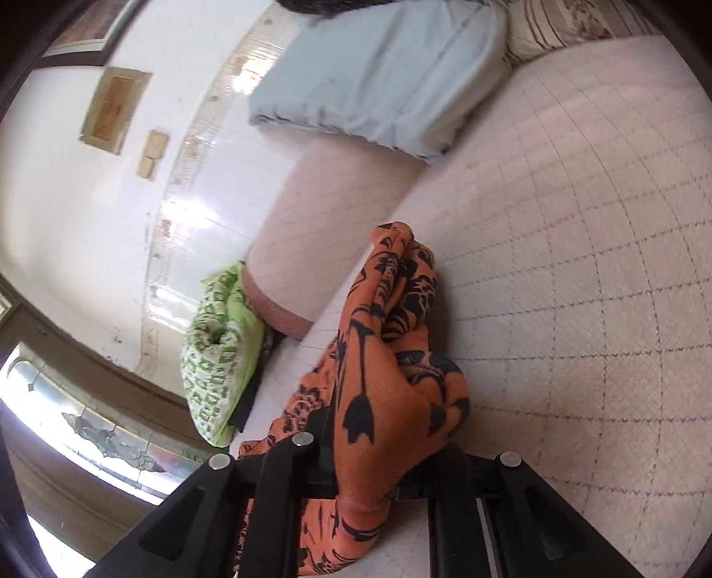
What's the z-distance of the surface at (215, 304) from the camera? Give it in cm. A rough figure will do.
66

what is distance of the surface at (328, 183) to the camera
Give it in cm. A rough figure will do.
48

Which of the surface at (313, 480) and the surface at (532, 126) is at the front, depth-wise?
surface at (313, 480)

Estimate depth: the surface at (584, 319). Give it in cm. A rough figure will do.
12

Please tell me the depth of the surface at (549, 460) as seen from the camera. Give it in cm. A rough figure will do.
10

